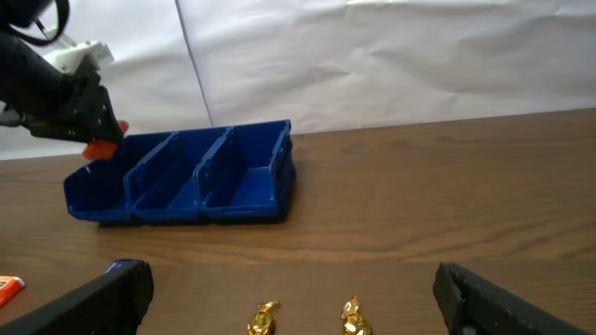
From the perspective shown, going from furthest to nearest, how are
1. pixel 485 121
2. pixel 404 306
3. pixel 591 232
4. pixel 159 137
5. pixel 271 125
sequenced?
pixel 485 121 → pixel 159 137 → pixel 271 125 → pixel 591 232 → pixel 404 306

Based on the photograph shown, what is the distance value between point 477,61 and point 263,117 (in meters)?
0.38

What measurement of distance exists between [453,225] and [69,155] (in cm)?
81.8

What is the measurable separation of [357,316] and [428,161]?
0.29m

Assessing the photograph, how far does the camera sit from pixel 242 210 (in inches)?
14.84

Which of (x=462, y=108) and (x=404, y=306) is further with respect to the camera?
(x=462, y=108)

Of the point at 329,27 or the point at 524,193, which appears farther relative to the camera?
the point at 329,27

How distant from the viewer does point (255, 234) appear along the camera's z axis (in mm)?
379

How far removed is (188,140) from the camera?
50.8cm

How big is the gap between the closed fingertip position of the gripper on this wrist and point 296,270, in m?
0.23

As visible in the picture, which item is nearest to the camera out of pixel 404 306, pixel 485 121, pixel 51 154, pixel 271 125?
pixel 404 306

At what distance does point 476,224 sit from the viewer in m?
0.34

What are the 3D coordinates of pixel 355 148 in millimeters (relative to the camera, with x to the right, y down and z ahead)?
(103, -39, 534)

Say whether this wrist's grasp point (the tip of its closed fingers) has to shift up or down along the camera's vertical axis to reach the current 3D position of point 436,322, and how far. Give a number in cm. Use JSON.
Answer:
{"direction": "down", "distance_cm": 9.5}

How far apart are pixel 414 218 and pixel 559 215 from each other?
0.15 meters

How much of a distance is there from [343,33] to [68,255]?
51.6 centimetres

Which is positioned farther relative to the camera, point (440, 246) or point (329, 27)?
point (329, 27)

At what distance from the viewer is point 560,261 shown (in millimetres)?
283

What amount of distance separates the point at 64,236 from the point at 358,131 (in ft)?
1.67

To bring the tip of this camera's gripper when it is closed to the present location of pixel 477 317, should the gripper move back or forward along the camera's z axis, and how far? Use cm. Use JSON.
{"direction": "back", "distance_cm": 2.1}

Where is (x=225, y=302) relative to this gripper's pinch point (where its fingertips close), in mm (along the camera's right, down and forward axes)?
(-70, 100, 199)

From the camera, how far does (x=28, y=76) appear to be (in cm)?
29.9

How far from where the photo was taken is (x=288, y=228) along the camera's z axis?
14.99 inches

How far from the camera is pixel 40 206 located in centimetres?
53.0

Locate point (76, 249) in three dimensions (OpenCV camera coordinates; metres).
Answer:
(-0.296, 0.107, 0.407)

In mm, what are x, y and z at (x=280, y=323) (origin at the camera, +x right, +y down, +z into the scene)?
(-14, 137, 272)

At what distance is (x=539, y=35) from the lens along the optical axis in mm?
464
